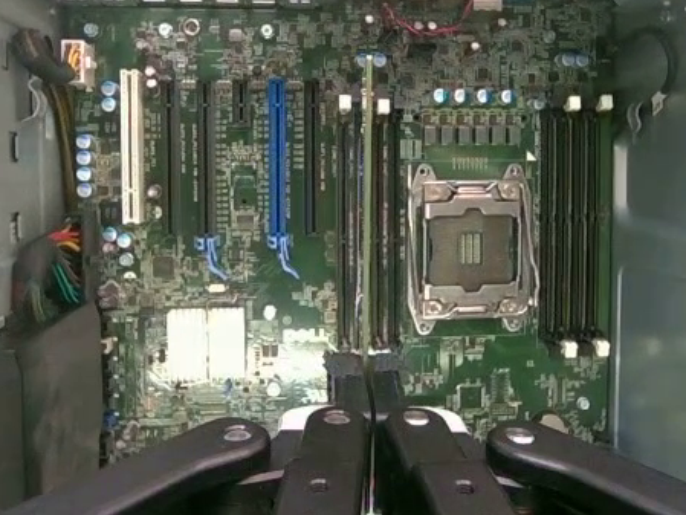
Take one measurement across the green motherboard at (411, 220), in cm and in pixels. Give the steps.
Physical size ≈ 30.6 cm
Edges: (101, 234), (609, 212)
Size in the image = sqrt((609 - 101)^2 + (234 - 212)^2) = 508 px
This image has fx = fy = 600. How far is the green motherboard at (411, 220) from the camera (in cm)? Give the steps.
Distance = focal length * physical size / size in the image = 600 * 30.6 / 508 = 36.1 cm
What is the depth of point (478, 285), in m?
0.366
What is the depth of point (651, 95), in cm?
33.6
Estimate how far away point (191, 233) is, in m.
0.352
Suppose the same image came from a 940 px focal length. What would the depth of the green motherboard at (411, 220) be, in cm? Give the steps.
Distance = focal length * physical size / size in the image = 940 * 30.6 / 508 = 56.6 cm
